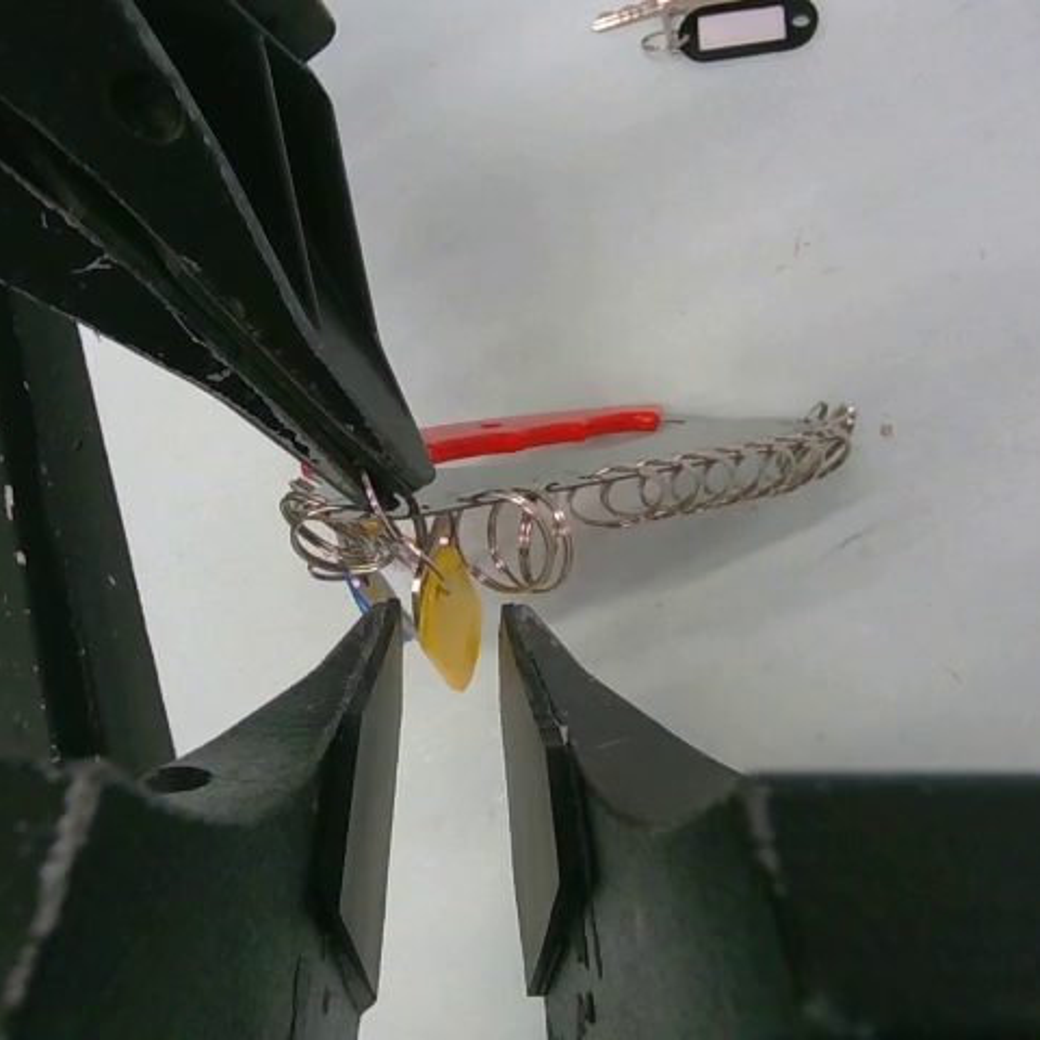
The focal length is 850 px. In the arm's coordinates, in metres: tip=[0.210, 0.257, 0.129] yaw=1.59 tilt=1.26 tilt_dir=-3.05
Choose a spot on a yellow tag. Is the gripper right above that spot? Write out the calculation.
Yellow tag: pixel (449, 612)
Spot straight below the gripper: (482, 656)
Error right in the picture ~ -0.005 m
Error up in the picture ~ 0.007 m
Picture right, in the arm's axes = (cos(yaw), sin(yaw)) = (cos(1.59), sin(1.59)) = (-0.019, 1.000)
Picture up, in the arm's axes = (-sin(yaw), cos(yaw)) = (-1.000, -0.019)
Move = error right * picture right + error up * picture up = -0.005 * (-0.019, 1.000) + 0.007 * (-1.000, -0.019) = (-0.007, -0.005) m
Goal = tip + move = (0.210, 0.257) + (-0.007, -0.005) = (0.203, 0.252) m
Distance to move = sqrt((-0.007)**2 + (-0.005)**2) = 0.009 m
Lined up (within 0.02 m)? 0.009 < 0.02, so yes
